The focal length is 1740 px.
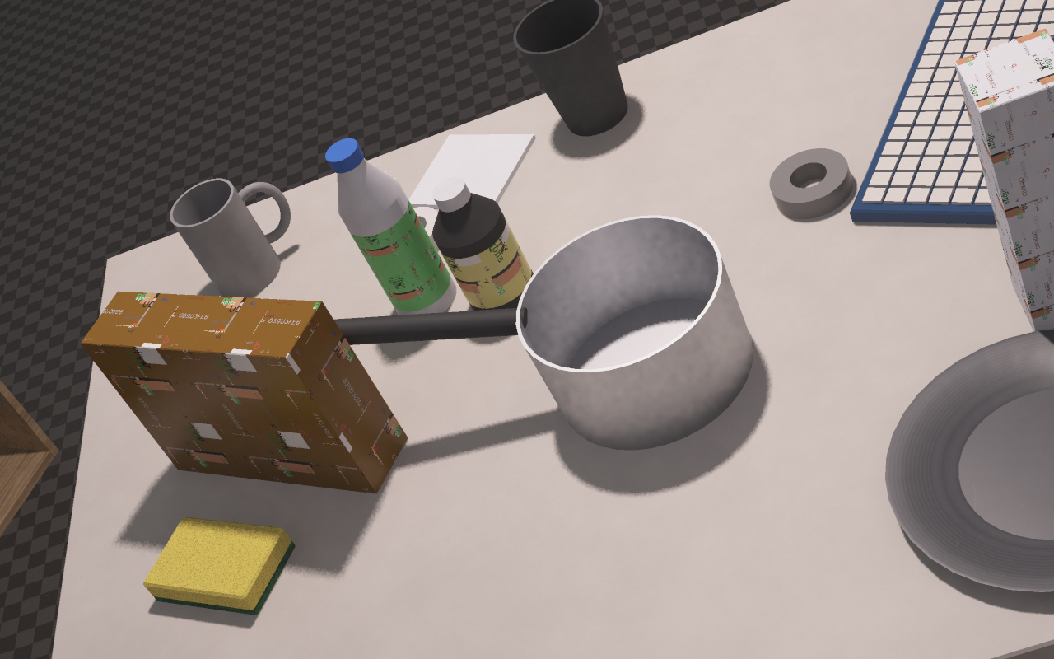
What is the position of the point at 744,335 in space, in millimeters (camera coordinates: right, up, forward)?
(172, -5, 1375)

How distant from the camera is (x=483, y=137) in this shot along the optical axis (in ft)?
5.698

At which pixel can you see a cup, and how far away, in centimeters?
(575, 66), 161.2 centimeters

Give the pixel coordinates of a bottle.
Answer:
(479,247)

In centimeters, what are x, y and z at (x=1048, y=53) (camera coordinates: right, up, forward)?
(34.9, 18.5, 116.7)

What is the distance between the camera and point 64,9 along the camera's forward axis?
3.862 m

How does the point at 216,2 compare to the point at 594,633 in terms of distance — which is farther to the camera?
the point at 216,2

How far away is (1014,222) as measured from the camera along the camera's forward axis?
1.216m

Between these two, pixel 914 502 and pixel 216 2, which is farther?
pixel 216 2

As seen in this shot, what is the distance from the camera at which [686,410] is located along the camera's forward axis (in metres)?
1.341

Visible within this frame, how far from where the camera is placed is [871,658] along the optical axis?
115.6 cm

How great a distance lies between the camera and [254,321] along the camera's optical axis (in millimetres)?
1381

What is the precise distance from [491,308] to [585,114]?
241mm

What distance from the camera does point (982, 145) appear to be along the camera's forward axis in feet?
3.947

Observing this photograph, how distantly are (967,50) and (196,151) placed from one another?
1968 millimetres

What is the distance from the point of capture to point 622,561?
1294 mm

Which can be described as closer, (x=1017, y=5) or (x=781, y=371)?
(x=781, y=371)

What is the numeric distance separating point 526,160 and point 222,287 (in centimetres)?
32.0

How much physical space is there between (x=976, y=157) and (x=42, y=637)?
5.168ft
